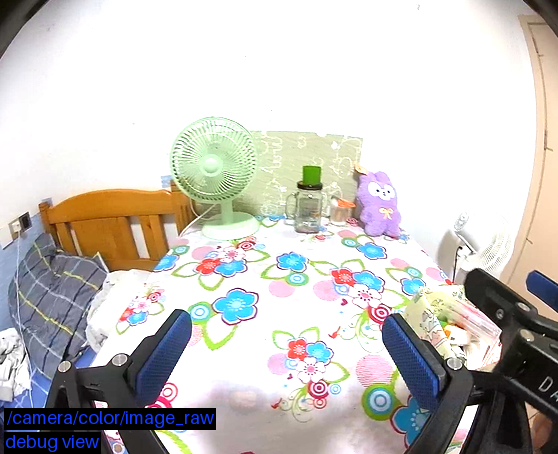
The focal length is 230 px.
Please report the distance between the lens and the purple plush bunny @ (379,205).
about 64.2 cm
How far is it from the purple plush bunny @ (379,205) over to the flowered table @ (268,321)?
about 48.4 cm
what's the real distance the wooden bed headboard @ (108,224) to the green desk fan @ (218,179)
about 62.1 cm
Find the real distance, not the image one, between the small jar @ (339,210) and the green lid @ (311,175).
about 15.8 cm
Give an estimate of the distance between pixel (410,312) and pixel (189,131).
about 55.6 cm
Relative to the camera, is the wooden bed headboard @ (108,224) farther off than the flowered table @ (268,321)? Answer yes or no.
yes
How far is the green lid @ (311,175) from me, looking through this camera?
about 60.7 cm
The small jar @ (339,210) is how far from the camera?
about 69.4 cm
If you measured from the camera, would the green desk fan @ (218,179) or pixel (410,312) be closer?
pixel (410,312)
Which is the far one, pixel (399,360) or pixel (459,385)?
pixel (399,360)
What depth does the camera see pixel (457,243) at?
about 82.6 cm
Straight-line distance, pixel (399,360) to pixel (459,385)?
about 3.8 cm
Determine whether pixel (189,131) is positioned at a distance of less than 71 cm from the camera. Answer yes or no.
yes
